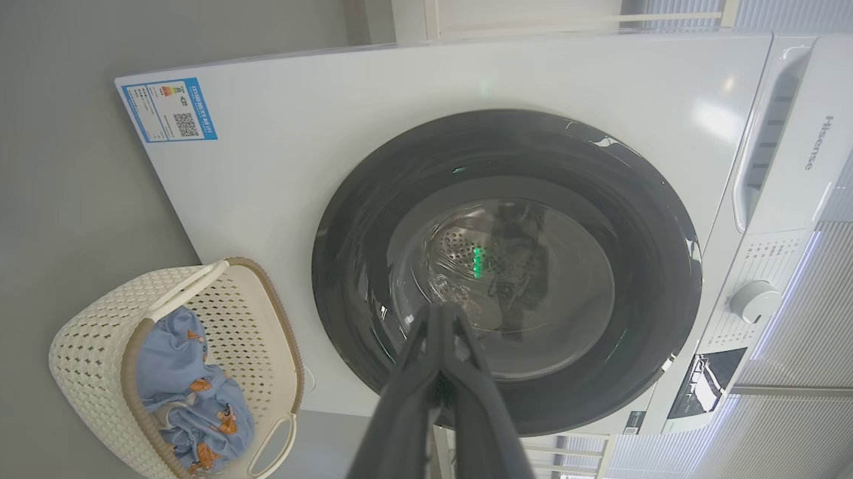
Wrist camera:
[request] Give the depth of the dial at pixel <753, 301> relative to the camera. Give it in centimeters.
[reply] 43.5
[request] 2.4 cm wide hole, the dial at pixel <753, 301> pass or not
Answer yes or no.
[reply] No.
